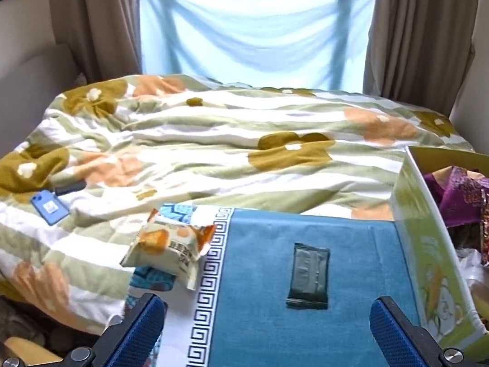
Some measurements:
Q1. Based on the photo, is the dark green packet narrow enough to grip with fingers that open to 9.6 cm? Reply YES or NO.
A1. YES

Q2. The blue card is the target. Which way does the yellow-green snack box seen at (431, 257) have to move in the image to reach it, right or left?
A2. left

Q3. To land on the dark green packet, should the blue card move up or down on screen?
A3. down

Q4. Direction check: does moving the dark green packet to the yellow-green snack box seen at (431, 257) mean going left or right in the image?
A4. right

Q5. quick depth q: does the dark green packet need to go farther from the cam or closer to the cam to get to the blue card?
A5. farther

